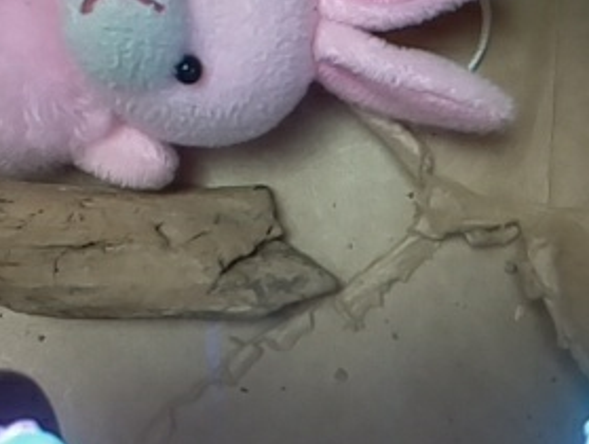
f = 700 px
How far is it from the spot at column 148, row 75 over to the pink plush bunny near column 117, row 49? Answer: About 0.5 cm.
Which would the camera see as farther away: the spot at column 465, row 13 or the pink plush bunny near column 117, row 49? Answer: The spot at column 465, row 13.
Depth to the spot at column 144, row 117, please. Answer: About 9.9 cm.
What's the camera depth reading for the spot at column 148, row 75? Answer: About 9.0 cm.
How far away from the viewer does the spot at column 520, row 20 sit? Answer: About 12.5 cm.
